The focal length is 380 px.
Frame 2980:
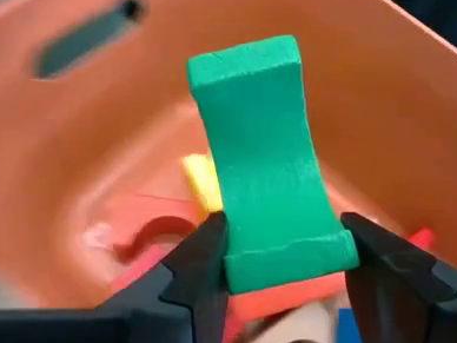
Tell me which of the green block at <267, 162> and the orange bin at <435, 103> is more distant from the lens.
orange bin
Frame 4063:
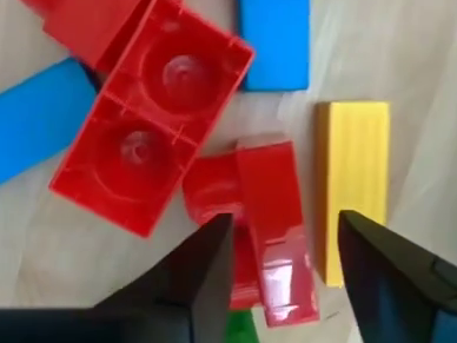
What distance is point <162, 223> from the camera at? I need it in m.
0.158
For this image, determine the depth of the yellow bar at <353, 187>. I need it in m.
0.148
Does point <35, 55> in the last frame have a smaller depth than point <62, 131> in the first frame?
Yep.
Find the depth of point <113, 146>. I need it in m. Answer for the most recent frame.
0.121
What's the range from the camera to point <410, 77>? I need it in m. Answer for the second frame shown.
0.156
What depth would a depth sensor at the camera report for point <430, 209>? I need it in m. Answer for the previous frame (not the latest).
0.208
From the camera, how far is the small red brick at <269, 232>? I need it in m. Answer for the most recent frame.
0.125
